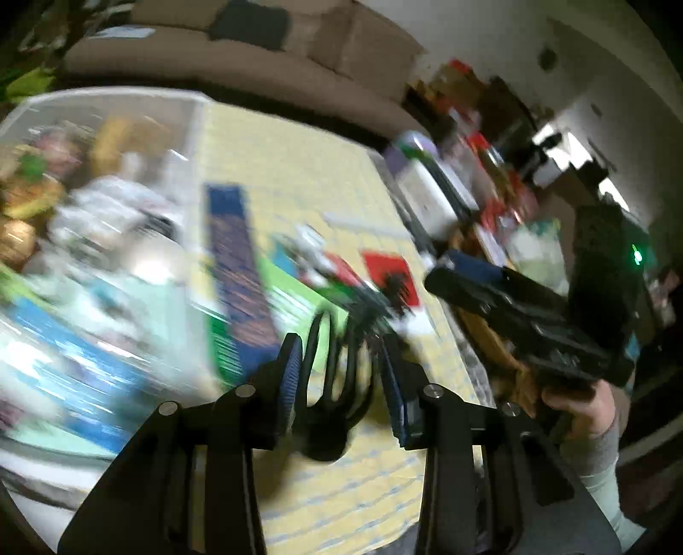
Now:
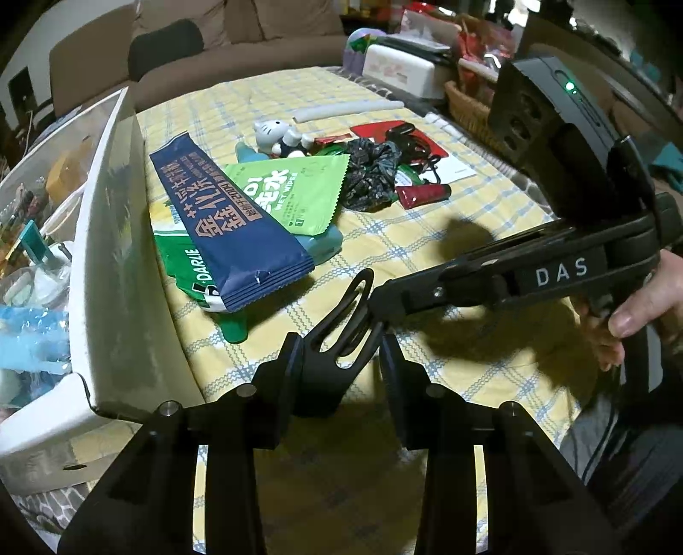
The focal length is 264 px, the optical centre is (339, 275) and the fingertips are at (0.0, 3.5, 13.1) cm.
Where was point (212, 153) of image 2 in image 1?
[253, 224]
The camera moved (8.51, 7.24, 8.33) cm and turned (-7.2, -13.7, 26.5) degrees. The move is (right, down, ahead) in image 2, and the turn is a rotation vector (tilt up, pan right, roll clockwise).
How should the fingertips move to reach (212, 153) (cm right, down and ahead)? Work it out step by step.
Match in image 1: (253, 224)
Lens distortion: too large to triangulate
Estimated depth ≈ 25.8 cm
Right of the camera ≈ -14.8 cm
Down from the camera ≈ -14.1 cm
From the fingertips = (right, down, depth) - fingertips = (-14.8, -14.1, 25.8) - (0.0, 3.5, 13.1) = (-14.8, -17.6, 12.7) cm
Would closing now pinch that exact spot? no
